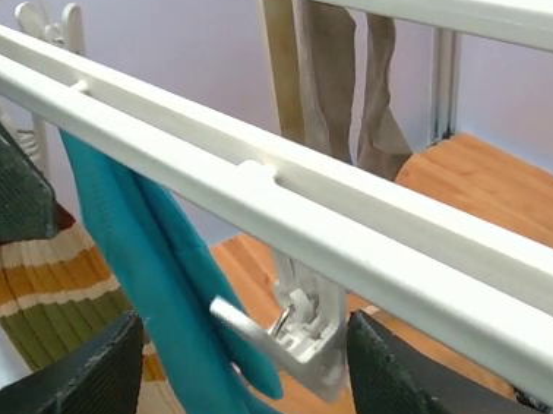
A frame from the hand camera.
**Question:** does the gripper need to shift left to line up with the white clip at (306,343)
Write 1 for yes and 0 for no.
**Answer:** 0

